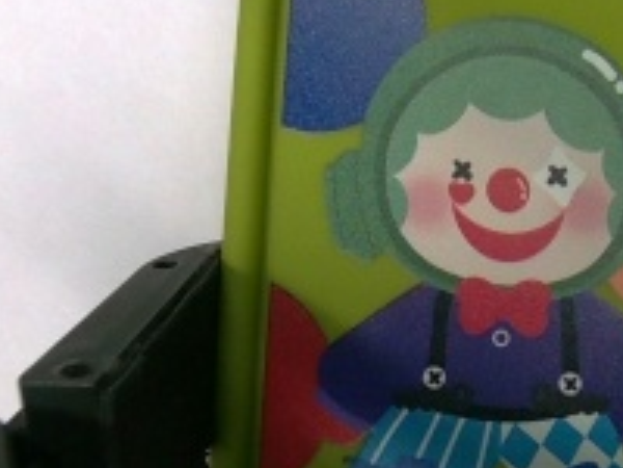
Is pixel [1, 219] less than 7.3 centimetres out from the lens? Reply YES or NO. NO
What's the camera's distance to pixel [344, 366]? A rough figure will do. 8 centimetres
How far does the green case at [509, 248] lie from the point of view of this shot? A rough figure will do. 8 centimetres
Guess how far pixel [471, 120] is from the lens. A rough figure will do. 8 centimetres
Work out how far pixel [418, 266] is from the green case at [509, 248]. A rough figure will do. 1 centimetre
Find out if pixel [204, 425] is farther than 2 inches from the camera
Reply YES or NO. YES
